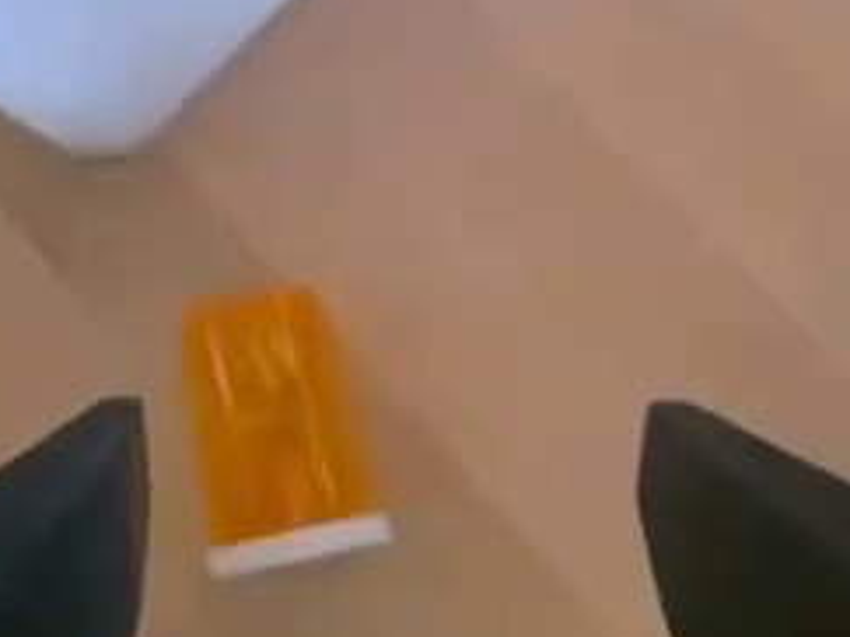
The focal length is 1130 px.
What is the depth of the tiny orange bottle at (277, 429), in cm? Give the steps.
True span ≈ 7.3 cm
Opposite edges: (252, 292), (302, 561)
Apparent span = √((302 − 252)² + (561 − 292)²) = 274 px
Distance from the camera = focal length × true span ÷ apparent span = 1130 × 7.3 ÷ 274 = 30.1 cm
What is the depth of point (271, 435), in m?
0.29
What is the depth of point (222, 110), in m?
0.32
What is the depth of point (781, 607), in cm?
8.1
